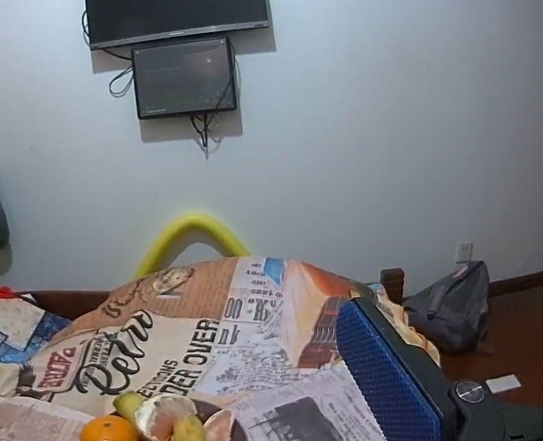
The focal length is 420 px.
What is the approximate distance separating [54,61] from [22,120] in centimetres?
30.6

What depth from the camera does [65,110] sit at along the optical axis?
1.582 meters

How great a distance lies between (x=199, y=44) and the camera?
4.882 feet

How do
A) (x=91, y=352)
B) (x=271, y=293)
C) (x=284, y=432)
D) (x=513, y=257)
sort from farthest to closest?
1. (x=513, y=257)
2. (x=271, y=293)
3. (x=91, y=352)
4. (x=284, y=432)

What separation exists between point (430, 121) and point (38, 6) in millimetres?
1776

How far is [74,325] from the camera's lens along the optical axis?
2.779 ft

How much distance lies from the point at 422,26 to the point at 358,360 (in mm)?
1828

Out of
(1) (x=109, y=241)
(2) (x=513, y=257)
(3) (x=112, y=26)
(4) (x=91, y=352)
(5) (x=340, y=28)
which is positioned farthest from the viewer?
(2) (x=513, y=257)

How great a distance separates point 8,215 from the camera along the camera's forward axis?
5.472ft

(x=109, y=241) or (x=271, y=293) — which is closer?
(x=271, y=293)

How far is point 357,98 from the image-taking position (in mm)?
1656

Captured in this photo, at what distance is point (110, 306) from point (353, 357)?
870mm

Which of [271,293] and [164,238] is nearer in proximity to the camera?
[271,293]

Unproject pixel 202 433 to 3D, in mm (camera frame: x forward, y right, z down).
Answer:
(409, -61, 229)

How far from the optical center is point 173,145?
1655 millimetres

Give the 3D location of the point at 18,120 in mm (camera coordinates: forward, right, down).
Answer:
(1572, -1092, -438)

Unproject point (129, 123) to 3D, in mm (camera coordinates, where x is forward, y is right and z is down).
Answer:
(1619, -572, -396)

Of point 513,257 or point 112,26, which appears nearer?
point 112,26

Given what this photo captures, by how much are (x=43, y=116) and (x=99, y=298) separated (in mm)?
944

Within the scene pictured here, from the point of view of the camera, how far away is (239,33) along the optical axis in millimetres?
1560

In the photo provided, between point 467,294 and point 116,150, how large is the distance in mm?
1555

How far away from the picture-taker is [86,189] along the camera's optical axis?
5.484 ft

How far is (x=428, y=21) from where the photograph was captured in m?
1.595
